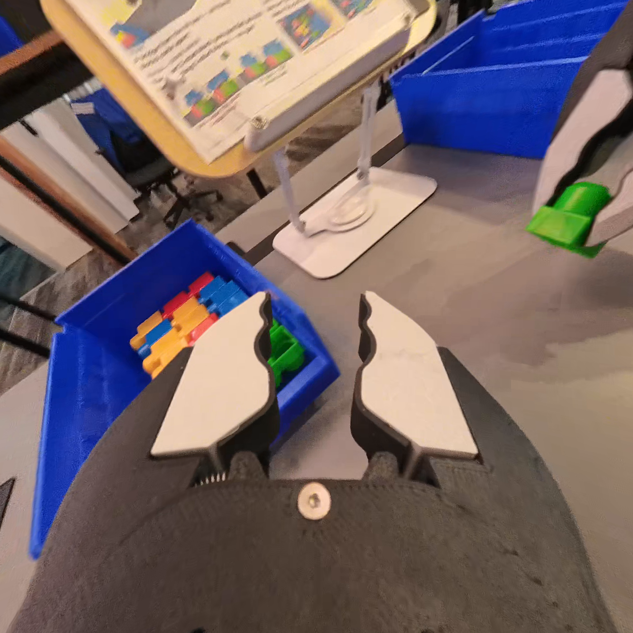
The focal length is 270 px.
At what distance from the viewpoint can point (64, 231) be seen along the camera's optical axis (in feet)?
9.987

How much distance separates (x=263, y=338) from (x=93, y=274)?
3554 mm

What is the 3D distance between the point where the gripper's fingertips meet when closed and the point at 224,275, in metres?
0.311

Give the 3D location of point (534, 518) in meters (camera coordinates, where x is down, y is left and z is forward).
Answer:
(0.038, -0.041, 0.050)

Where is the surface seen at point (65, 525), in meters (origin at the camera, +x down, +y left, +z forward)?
(0.039, 0.046, 0.049)

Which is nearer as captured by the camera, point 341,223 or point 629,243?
point 629,243

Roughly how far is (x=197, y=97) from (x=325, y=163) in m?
0.358

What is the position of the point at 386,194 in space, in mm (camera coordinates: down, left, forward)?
(-185, -106, 404)

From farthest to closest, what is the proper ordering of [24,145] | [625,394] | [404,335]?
[24,145], [625,394], [404,335]

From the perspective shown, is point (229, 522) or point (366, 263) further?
point (366, 263)

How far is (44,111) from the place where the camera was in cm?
250.7

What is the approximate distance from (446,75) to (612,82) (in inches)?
9.66

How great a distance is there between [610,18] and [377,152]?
1.035 ft

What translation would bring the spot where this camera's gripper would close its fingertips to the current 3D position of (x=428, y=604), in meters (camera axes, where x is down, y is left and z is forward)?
(0.052, -0.016, -0.105)

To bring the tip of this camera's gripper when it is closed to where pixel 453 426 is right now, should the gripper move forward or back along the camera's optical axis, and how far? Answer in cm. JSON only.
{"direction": "back", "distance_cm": 7.7}

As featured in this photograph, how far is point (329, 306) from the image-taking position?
319 millimetres

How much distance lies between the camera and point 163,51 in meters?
0.239

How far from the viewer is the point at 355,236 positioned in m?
0.373

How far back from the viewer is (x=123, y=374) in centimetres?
34.2

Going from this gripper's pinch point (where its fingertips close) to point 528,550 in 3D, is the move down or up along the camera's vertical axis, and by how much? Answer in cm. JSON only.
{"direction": "down", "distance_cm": 5.1}

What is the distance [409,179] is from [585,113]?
245 millimetres

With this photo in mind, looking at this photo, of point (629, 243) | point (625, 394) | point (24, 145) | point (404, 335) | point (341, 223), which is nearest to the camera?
point (404, 335)

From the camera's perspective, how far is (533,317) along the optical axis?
0.747 ft

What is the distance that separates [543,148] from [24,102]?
174.5 centimetres

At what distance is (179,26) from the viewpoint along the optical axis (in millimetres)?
241

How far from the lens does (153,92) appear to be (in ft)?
0.777

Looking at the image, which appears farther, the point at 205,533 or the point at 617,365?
the point at 617,365
